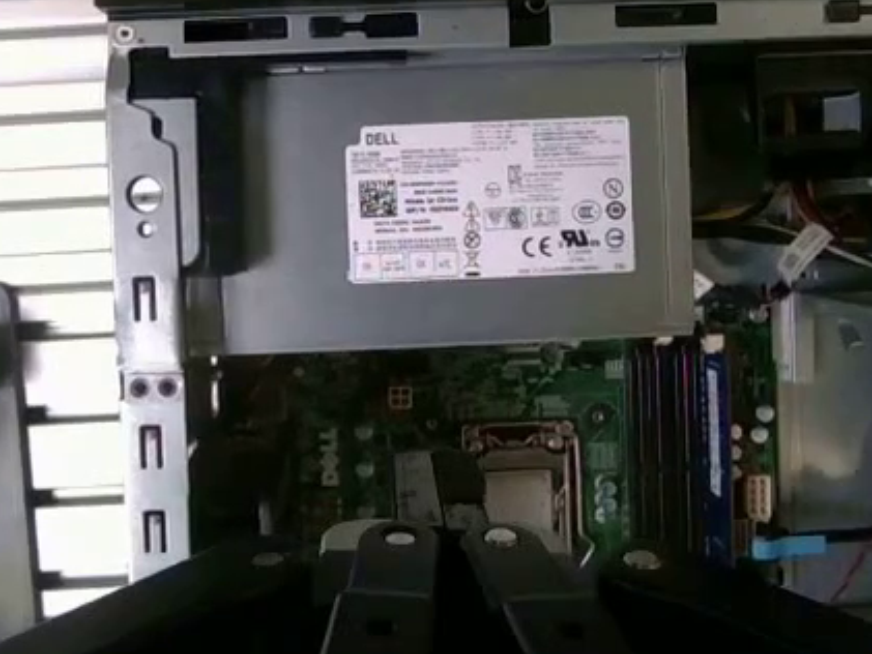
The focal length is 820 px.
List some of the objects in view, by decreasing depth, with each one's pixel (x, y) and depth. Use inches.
1. black cable: [705, 230]; 14.5 in
2. green motherboard: [576, 446]; 14.4 in

